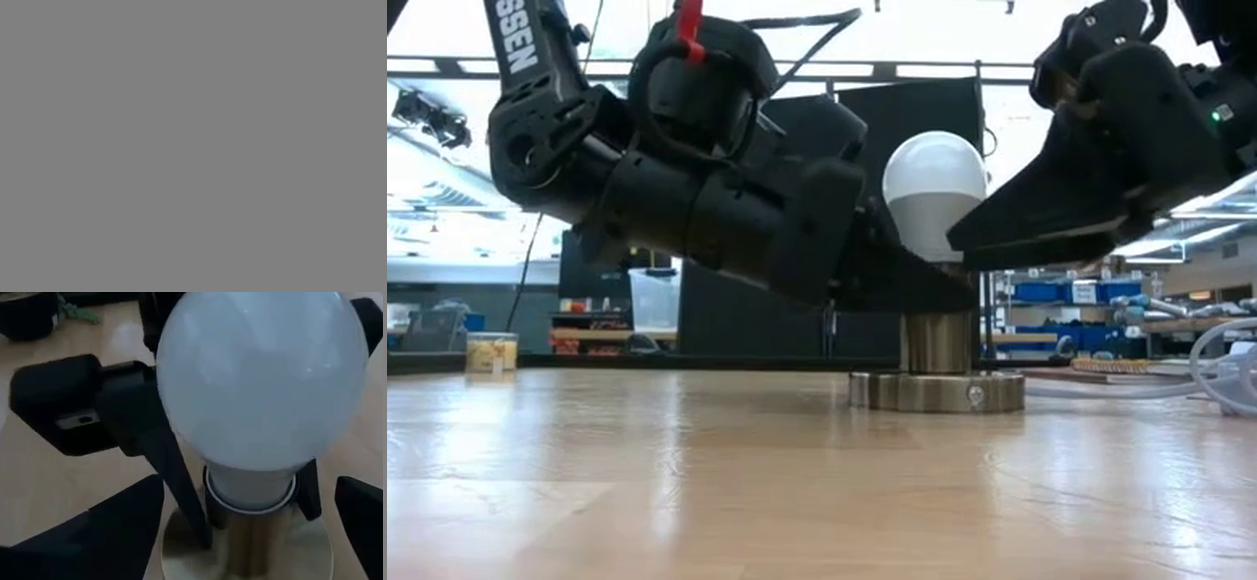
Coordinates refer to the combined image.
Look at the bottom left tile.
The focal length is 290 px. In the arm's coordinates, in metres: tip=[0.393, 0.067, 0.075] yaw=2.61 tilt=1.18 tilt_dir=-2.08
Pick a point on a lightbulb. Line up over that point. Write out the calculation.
Lightbulb: pixel (255, 387)
Spot straight below the gripper: (249, 483)
Offset right in the picture ≈ 0.000 m
Offset up in the picture ≈ -0.010 m (measured in the arm's xy plane; from this camera angle, the point appears above the landing spot)
Picture right, in the arm's axes = (cos(yaw), sin(yaw)) = (cos(2.61), sin(2.61)) = (-0.862, 0.507)
Picture up, in the arm's axes = (-sin(yaw), cos(yaw)) = (-0.507, -0.862)
Move = offset right × picture right + offset up × picture up = 0.000 × (-0.862, 0.507) + (-0.010) × (-0.507, -0.862) = (0.005, 0.009) m
Target = tip + move = (0.393, 0.067) + (0.005, 0.009) = (0.398, 0.076) m
Distance to move = √(0.005² + 0.009²) = 0.010 m
Lined up already (within 0.02 m)? 0.010 < 0.02, so yes
